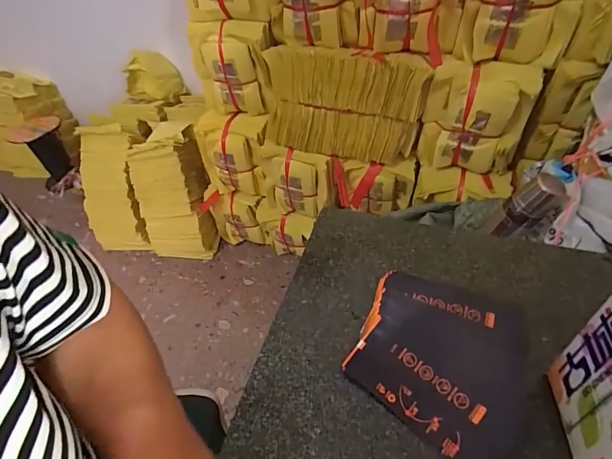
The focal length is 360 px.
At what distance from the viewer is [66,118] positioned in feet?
6.679

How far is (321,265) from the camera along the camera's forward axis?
41.7cm

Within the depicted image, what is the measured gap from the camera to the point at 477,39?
80.8cm

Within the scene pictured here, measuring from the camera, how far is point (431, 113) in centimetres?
90.9

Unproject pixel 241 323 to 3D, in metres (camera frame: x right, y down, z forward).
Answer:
(-0.216, 0.314, 1.212)

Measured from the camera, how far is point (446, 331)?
0.320 meters

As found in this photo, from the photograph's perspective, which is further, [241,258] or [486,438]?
[241,258]

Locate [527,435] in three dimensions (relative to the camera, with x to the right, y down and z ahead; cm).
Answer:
(17.2, 16.0, 28.1)

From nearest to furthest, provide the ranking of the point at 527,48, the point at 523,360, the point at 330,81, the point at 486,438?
the point at 486,438
the point at 523,360
the point at 527,48
the point at 330,81

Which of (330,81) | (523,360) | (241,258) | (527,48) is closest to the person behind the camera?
(523,360)

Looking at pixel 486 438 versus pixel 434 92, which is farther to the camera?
pixel 434 92

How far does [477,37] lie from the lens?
0.805 m

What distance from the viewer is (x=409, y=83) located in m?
0.855

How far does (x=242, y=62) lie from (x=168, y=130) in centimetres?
42.2

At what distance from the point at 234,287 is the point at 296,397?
1.074 metres

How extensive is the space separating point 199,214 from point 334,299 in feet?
3.450

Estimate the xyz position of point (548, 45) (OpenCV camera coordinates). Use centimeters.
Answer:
(52.1, -39.7, 77.8)

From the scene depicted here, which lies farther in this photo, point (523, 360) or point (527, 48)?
point (527, 48)

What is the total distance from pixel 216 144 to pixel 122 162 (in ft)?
1.401

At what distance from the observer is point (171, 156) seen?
1.250 meters

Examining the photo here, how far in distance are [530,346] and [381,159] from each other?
2.459 feet

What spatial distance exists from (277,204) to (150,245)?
58.4cm

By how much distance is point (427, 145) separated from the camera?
0.964 m
